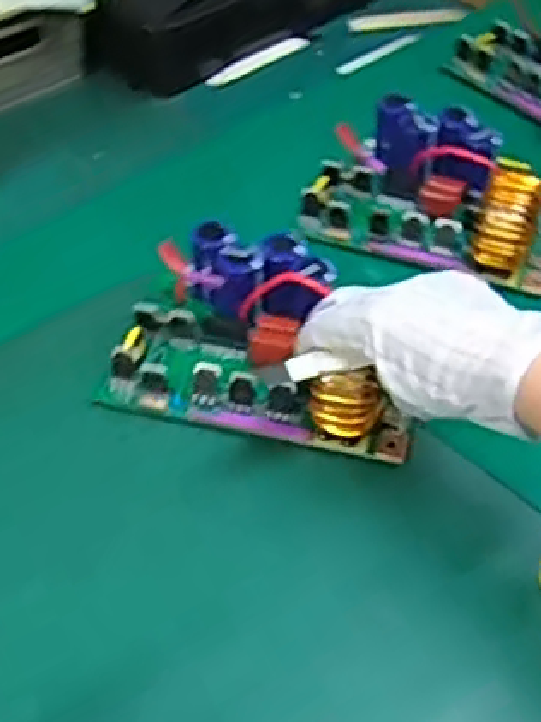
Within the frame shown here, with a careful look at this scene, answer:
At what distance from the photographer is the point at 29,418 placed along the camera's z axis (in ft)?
1.941

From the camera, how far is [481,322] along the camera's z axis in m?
0.473

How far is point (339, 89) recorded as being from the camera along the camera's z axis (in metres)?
0.877

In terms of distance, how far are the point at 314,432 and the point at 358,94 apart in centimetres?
41.6

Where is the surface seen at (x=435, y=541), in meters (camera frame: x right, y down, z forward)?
(0.094, 0.103, 0.542)

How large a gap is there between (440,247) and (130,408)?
25.7 cm

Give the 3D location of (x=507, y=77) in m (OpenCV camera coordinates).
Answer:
(0.206, -0.247, 0.854)

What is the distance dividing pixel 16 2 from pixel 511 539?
57.0cm

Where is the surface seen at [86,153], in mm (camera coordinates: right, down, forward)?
(-157, -176, 812)

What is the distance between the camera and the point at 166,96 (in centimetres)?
88.2

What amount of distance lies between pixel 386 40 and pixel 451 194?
26.0 cm

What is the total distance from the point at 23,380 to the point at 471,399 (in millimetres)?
287

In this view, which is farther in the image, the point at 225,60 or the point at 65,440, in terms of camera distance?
the point at 225,60

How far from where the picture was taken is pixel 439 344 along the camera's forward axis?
47.7cm

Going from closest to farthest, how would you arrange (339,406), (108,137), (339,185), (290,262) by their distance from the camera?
(339,406) → (290,262) → (339,185) → (108,137)

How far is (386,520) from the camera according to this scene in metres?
0.553

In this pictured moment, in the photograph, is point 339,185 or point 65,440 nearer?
point 65,440

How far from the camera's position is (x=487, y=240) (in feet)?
2.201

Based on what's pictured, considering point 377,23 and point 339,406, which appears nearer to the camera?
point 339,406

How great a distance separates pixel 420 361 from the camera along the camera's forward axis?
484mm

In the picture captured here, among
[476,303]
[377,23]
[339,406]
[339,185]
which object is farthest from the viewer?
[377,23]

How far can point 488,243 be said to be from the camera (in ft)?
2.200

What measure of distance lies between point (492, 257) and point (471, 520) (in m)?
0.221
